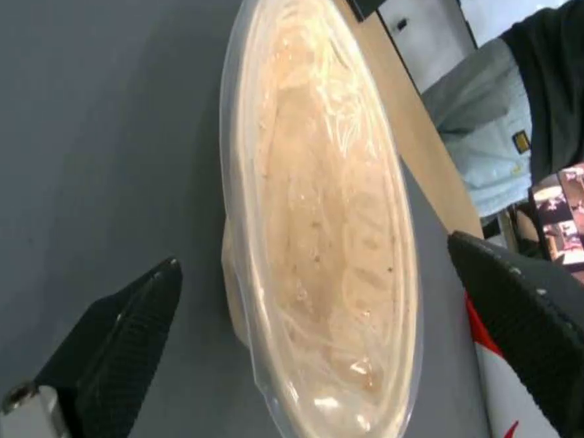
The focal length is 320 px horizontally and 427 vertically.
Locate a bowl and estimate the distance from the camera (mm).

(326, 248), 203 mm

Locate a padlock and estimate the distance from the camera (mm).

The camera can't see the padlock from here.

